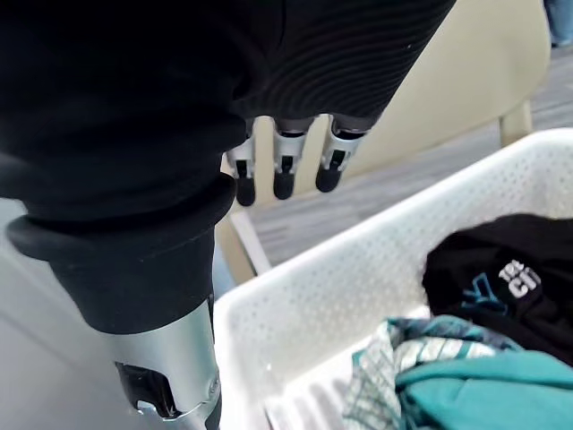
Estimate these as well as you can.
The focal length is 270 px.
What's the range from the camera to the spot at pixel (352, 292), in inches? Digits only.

9.9

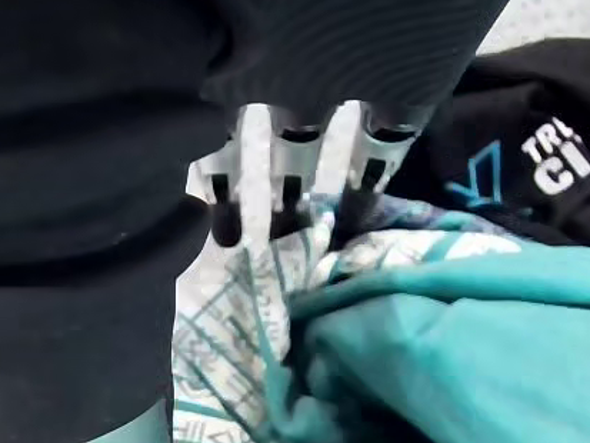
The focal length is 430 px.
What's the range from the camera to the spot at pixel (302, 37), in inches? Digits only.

2.8

